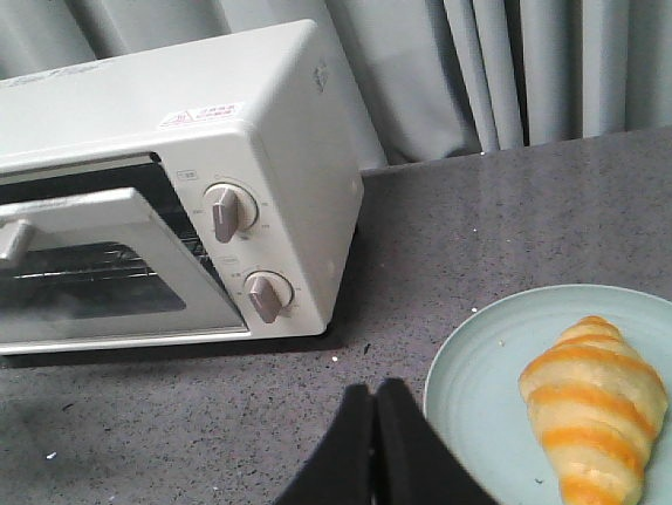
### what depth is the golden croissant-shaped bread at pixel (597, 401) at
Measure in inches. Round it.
That's 13 in.

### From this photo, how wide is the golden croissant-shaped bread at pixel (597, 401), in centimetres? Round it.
About 8 cm, judging by the image.

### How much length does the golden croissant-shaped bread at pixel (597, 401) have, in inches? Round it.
Best guess, 4 in.

